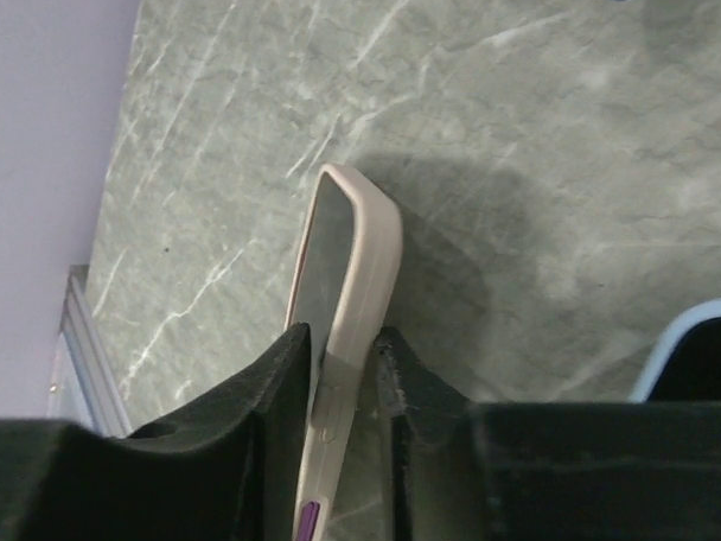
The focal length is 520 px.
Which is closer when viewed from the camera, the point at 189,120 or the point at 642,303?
the point at 642,303

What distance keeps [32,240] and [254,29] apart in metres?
0.314

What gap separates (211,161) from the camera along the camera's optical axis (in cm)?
27.3

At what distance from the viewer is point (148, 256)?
34.3cm

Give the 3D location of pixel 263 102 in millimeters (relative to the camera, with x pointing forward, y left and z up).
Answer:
(233, 44, 76)

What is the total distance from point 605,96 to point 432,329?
83 mm

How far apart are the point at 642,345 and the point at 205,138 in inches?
9.22

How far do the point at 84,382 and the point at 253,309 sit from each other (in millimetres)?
293

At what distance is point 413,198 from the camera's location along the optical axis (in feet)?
0.557

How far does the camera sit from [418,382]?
9.7 centimetres

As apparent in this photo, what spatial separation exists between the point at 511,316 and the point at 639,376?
36 mm

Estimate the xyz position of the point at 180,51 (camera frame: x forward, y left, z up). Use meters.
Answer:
(0.296, 0.104, 0.126)

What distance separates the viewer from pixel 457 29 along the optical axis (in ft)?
0.506

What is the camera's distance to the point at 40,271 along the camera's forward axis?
45.9 cm

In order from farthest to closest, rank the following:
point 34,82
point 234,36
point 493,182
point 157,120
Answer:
point 34,82 > point 157,120 > point 234,36 > point 493,182

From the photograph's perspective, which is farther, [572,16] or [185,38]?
[185,38]

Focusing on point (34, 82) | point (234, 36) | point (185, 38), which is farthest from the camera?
point (34, 82)

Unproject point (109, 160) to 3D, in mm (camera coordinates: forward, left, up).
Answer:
(423, 206, 90)

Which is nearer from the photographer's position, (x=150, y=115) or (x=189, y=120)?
(x=189, y=120)

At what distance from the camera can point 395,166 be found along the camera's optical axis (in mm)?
175

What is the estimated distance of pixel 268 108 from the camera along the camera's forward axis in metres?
0.231

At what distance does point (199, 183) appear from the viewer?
11.16 inches
